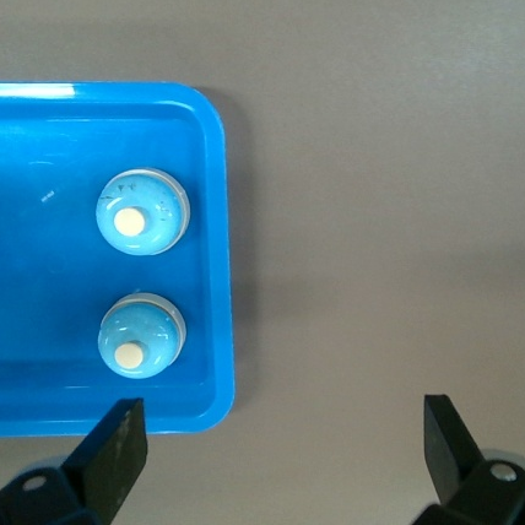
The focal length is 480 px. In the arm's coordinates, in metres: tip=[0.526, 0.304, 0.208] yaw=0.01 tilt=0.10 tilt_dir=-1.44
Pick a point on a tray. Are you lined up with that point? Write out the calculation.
Tray: at (20, 157)
Spot straight below the gripper: (295, 250)
Gap right in the image ≈ -0.200 m
Gap up in the image ≈ 0.075 m
Image right, in the arm's axes = (cos(yaw), sin(yaw)) = (cos(0.01), sin(0.01)) = (1.000, 0.010)
Image up, in the arm's axes = (-sin(yaw), cos(yaw)) = (-0.010, 1.000)
Move = gap right × image right + gap up × image up = -0.200 × (1.000, 0.010) + 0.075 × (-0.010, 1.000) = (-0.201, 0.073) m
Goal = tip + move = (0.526, 0.304) + (-0.201, 0.073) = (0.325, 0.377) m
Distance to move = √((-0.201)² + 0.073²) = 0.214 m
Lined up (within 0.02 m)? 0.214 ≥ 0.02, so no
